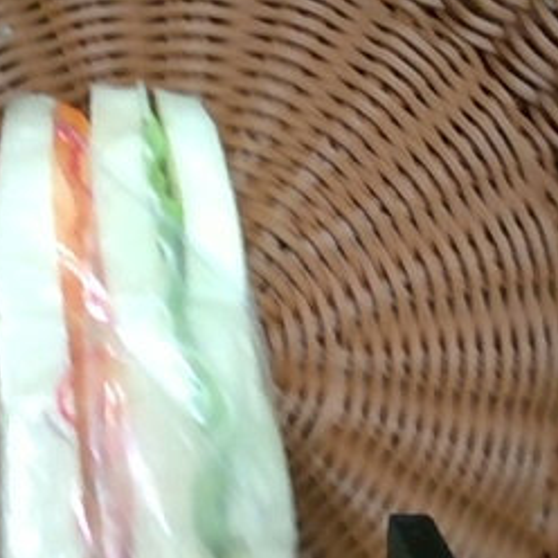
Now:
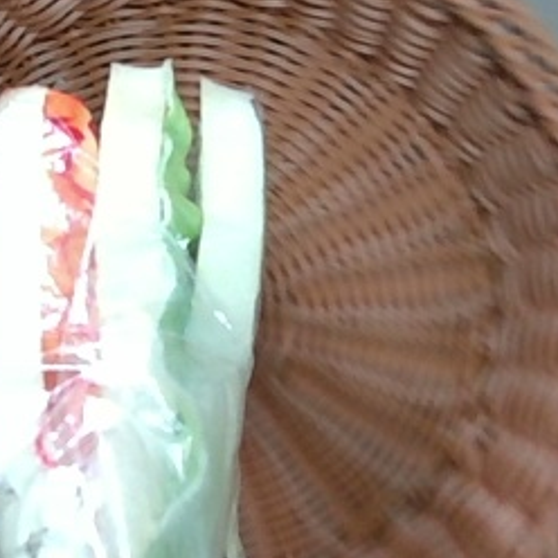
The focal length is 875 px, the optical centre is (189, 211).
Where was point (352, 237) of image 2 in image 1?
[414, 252]
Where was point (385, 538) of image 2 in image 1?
out of view
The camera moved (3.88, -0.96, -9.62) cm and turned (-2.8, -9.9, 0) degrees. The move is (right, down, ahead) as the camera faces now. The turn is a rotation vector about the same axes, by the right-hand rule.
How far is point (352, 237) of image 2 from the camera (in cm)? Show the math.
Same point in image 1: (414, 252)
Lens distortion: small
Corrected for the turn = (414, 252) rotated by (2.8, 9.9, 0) degrees = (584, 210)
Shift in x = 584 - 352 = 232 px
Pixels from centre = 584 - 189 = 395 px
Depth = (focal length * move right - pixels from centre * move ahead) / shift = (875 * 3.88 - 395 * (-9.62)) / 232 = (3395 - (-3799.9)) / 232 = 7194.9 / 232 = 31.0 cm
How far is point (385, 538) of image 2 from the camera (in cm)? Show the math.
Same point in image 1: out of view, so can't triangulate
Estimated depth ≈ 30.9 cm
